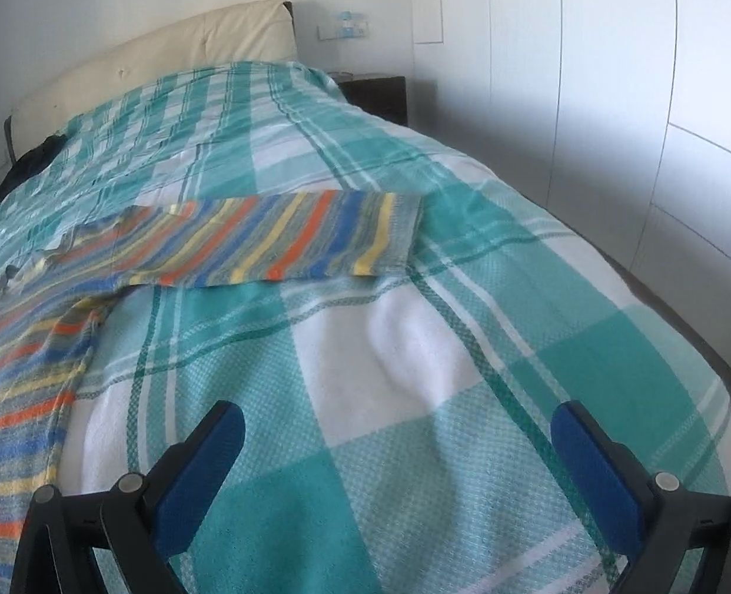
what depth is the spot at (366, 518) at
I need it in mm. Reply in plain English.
Along the camera's viewing axis, the spot at (366, 518) is 115 millimeters out.
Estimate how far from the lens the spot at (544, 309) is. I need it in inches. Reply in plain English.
Measured from the camera, the spot at (544, 309) is 7.0 inches away.
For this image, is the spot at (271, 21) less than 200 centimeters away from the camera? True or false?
True.
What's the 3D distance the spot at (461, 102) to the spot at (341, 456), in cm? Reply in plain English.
distance from the spot at (461, 102) to the spot at (341, 456) is roughly 164.0 centimeters
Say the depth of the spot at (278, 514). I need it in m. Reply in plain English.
Seen from the camera, the spot at (278, 514) lies at a depth of 0.119 meters.
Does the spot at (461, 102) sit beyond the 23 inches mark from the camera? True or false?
True.
